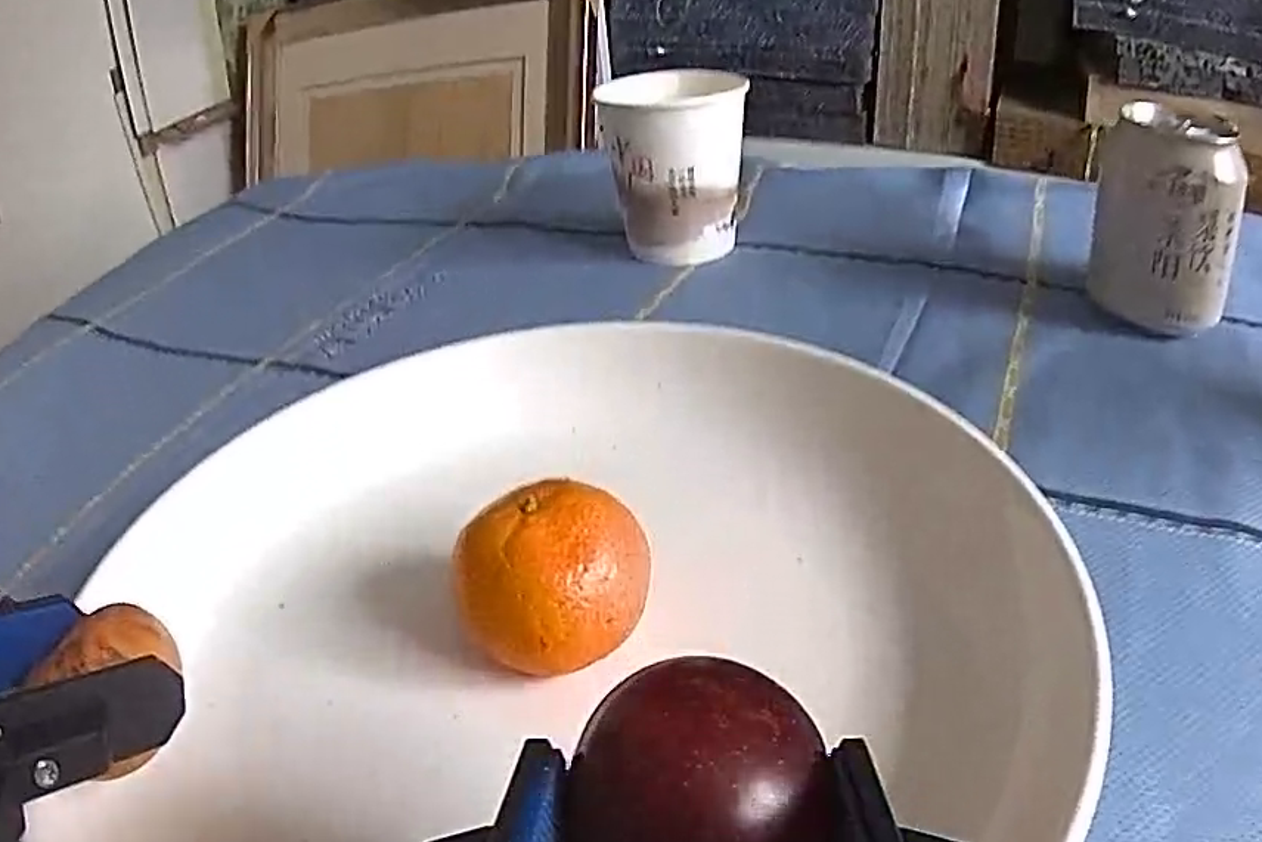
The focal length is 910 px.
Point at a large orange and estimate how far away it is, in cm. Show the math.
Location: (557, 559)
Edge pixels: (460, 608), (646, 546)
Apparent size = √((646 − 460)² + (608 − 546)²) = 196 px
True size ≈ 4.5 cm
Distance = focal length × true size / apparent size = 910 × 4.5 / 196 = 20.9 cm
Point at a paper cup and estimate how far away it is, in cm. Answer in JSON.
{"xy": [672, 124], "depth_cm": 37.2}
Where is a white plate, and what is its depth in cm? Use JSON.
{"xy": [843, 538], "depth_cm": 24.8}
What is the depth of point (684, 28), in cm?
115.5
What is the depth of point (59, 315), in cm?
43.6
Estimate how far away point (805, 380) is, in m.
0.273
